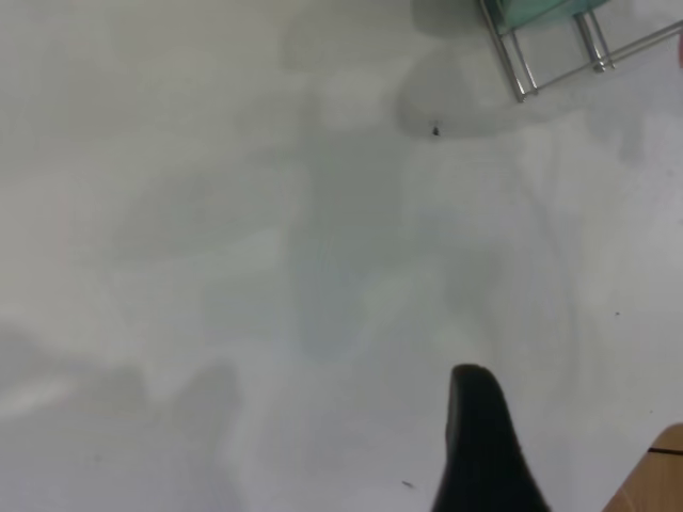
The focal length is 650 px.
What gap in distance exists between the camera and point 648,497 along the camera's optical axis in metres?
0.394

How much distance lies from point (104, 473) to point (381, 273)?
0.479ft

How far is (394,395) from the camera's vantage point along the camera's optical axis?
1.013 ft

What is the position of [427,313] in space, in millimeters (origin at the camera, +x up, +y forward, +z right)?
(-24, 323, 39)

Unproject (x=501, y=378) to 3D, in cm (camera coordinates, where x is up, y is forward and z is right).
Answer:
(-6.0, 34.3, 8.0)

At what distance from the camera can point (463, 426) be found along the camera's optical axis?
0.101 meters

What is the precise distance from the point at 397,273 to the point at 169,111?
128mm

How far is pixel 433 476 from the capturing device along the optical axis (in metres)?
0.316

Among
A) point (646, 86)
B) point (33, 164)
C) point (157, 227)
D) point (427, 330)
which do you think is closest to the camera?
point (33, 164)

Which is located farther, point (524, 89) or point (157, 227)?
point (524, 89)

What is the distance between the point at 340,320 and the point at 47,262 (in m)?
0.124

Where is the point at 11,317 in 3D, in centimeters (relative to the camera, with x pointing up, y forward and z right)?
(-1.9, 22.9, -11.7)

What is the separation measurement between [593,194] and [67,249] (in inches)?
11.66

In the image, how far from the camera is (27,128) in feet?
0.782

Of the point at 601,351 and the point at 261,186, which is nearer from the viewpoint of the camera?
the point at 261,186

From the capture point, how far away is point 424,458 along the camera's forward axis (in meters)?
0.315

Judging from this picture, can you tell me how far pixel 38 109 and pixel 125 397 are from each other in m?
0.111

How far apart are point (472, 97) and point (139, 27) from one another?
0.174 m

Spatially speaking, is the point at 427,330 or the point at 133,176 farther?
the point at 427,330

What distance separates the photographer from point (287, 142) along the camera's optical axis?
294 millimetres

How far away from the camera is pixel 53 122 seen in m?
0.243

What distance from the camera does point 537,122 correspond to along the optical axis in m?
0.376

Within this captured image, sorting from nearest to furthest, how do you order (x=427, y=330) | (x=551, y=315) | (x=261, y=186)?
(x=261, y=186), (x=427, y=330), (x=551, y=315)
